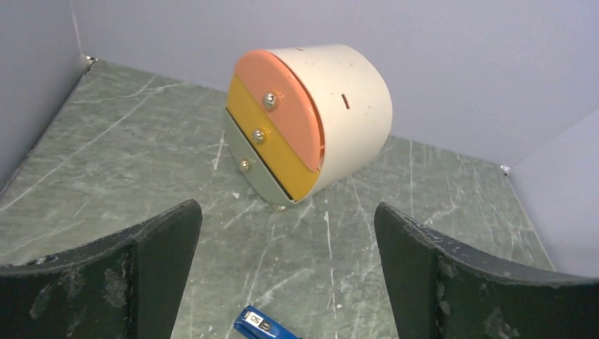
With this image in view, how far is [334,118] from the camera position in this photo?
40.3cm

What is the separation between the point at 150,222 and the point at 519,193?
1.082m

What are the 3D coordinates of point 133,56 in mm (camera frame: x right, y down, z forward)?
(-345, -240, 633)

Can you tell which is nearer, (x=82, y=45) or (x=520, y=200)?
(x=82, y=45)

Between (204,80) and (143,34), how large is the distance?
14.4 cm

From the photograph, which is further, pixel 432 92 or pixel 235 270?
pixel 432 92

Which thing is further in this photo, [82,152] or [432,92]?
[432,92]

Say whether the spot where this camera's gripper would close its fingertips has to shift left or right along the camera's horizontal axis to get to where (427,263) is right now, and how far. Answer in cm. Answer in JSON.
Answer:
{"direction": "right", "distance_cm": 4.4}

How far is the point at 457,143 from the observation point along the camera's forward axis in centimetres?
86.4

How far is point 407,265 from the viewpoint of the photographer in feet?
0.339

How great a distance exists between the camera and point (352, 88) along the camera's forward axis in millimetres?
439

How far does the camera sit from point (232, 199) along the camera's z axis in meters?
0.549

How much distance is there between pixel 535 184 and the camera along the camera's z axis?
0.874 m

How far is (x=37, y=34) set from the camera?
0.470m

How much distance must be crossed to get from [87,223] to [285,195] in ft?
0.964

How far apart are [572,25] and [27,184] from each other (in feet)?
3.289

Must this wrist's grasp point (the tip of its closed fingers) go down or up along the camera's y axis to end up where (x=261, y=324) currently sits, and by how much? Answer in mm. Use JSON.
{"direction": "down", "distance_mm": 188}

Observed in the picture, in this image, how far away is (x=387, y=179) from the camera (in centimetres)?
71.8

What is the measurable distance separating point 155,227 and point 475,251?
10.1cm

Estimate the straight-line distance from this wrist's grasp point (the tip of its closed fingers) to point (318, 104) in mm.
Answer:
264

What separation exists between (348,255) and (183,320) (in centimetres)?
29.6

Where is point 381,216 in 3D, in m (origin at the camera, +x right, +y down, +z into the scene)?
(0.037, 0.020, 0.136)

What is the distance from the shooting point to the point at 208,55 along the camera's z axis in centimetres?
63.4

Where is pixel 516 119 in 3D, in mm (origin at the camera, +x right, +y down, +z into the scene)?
(573, -136, 792)

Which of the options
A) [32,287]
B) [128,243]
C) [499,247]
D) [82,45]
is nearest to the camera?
[32,287]

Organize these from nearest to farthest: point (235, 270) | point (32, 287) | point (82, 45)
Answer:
point (32, 287) → point (235, 270) → point (82, 45)

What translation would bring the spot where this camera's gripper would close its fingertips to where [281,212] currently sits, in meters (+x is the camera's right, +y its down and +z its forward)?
(-0.026, 0.058, 0.419)
